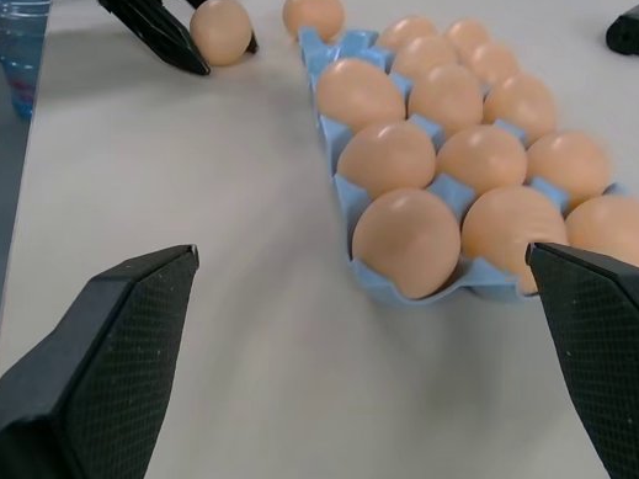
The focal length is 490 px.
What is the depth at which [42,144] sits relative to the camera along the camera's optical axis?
0.250 metres

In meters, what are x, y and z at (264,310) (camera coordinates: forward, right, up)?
(0.191, -0.021, -0.028)

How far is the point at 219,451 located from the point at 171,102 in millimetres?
212

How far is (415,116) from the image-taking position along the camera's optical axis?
252 mm

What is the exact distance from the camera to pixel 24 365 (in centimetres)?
6.2

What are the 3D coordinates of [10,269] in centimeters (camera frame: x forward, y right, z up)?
(18.9, -11.7, -1.1)

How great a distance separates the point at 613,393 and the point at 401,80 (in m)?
0.230

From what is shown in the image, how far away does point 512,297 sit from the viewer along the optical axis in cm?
20.8

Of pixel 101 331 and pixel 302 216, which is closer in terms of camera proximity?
pixel 101 331

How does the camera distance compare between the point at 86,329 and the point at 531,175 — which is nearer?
the point at 86,329

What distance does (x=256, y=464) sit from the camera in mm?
147

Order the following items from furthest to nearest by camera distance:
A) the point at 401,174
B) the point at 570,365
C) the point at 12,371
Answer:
the point at 401,174 → the point at 570,365 → the point at 12,371

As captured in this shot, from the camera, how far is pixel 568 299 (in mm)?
87

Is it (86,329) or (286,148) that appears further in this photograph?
(286,148)

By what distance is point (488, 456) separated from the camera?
151 millimetres

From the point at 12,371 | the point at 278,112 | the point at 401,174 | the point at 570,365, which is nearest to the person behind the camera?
the point at 12,371

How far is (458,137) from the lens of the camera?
219 millimetres

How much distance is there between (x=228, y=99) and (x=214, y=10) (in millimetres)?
61

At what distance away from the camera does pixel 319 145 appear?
284 mm

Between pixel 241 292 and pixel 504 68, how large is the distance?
0.709ft

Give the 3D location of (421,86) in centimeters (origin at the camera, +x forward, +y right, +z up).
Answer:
(25.4, 5.5, 8.2)

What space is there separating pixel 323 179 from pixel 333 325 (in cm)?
9.7
